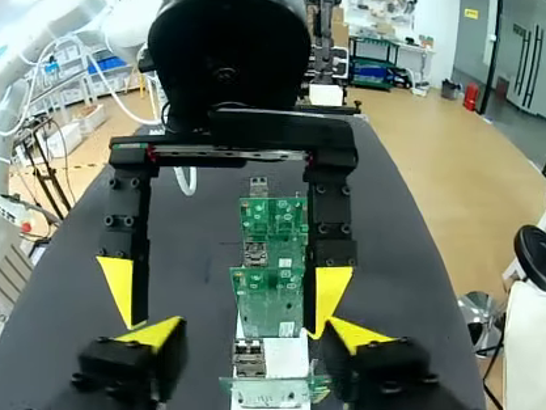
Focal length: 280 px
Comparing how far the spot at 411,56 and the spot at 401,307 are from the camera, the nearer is the spot at 401,307.
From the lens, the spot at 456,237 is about 1.38 m away.
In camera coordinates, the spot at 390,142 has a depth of 2.21 m.
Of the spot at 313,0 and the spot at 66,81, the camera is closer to the spot at 313,0.
